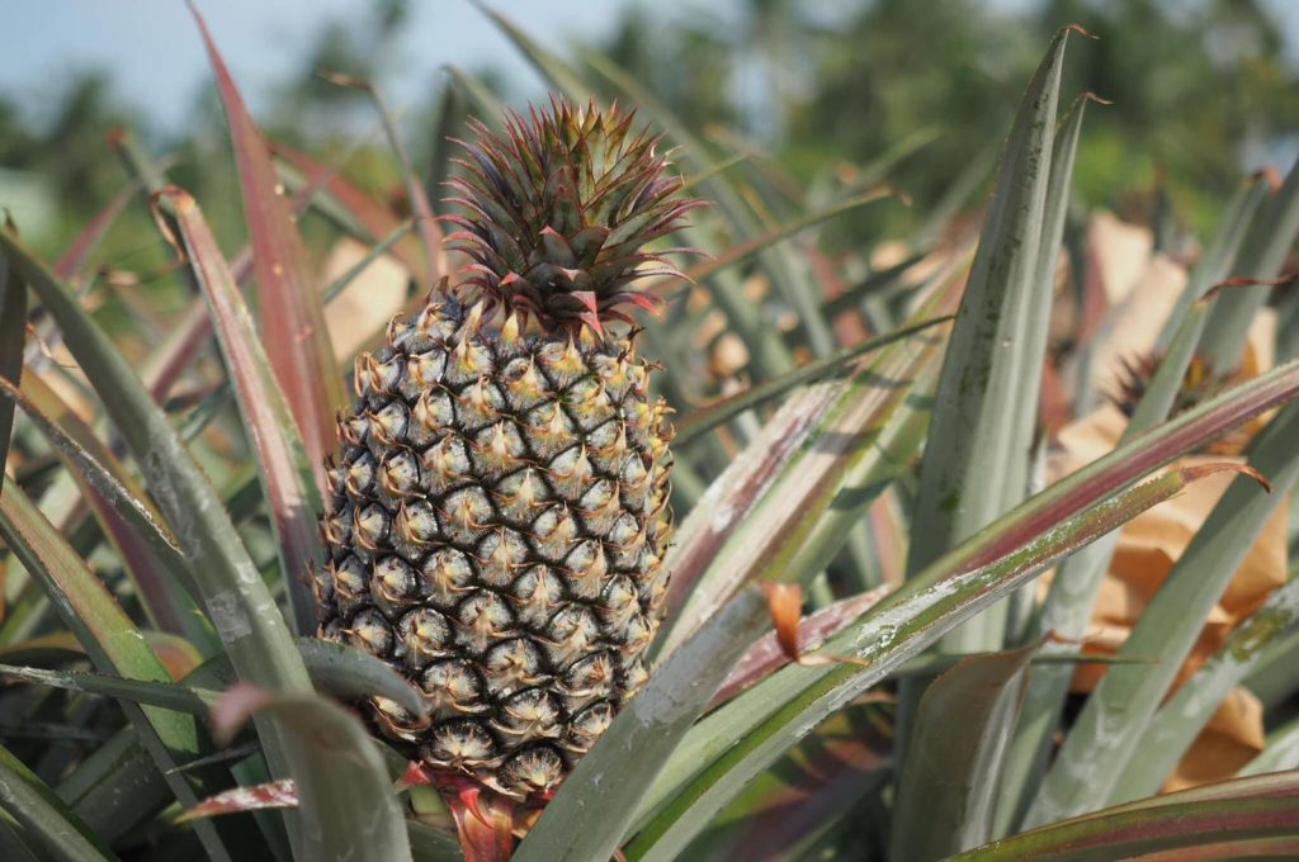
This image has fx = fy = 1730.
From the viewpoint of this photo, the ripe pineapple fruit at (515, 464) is 624 mm away.
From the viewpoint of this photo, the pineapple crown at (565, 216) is 626 mm away.
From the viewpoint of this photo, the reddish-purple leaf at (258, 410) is 704 mm away.
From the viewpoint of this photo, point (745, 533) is 751 mm away.
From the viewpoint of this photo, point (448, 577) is 626 mm away.
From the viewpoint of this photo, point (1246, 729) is 799 mm away.
